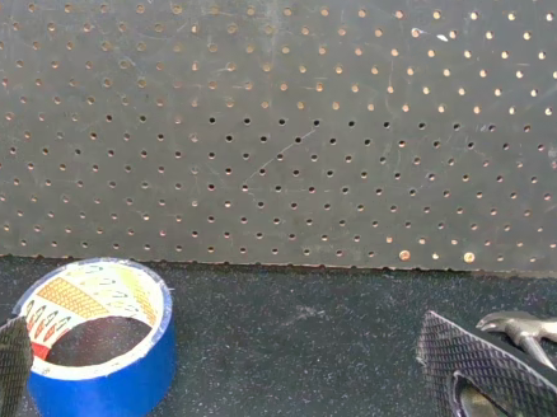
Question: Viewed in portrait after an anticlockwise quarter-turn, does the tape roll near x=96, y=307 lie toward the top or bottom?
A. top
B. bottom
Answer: B

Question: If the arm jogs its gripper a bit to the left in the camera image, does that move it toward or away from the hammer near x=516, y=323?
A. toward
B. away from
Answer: B

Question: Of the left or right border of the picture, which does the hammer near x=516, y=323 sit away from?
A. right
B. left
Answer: B

